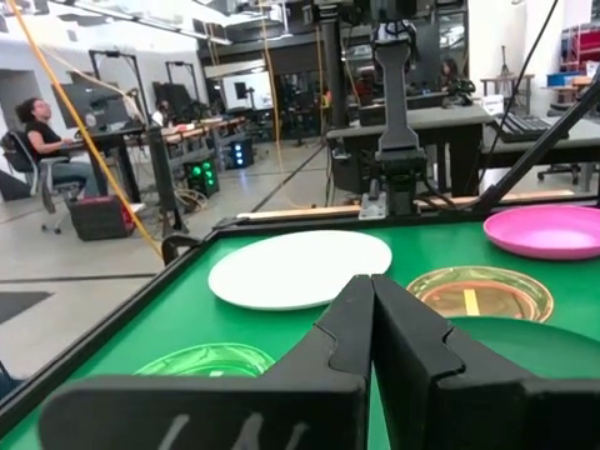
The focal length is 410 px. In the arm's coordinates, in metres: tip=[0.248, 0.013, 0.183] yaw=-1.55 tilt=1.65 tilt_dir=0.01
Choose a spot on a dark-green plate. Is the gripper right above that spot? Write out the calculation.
Dark-green plate: at (558, 354)
Going straight down, the gripper lands: below the picture
Error right in the picture ≈ 0.155 m
Error up in the picture ≈ 0.195 m
Picture right, in the arm's axes = (cos(yaw), sin(yaw)) = (cos(-1.55), sin(-1.55)) = (0.021, -1.000)
Picture up, in the arm's axes = (-sin(yaw), cos(yaw)) = (1.000, 0.021)
Move = error right × picture right + error up × picture up = 0.155 × (0.021, -1.000) + 0.195 × (1.000, 0.021) = (0.198, -0.151) m
Goal = tip + move = (0.248, 0.013) + (0.198, -0.151) = (0.446, -0.138) m
Distance to move = √(0.198² + (-0.151)²) = 0.249 m
Lined up (within 0.02 m)? 0.249 ≥ 0.02, so no
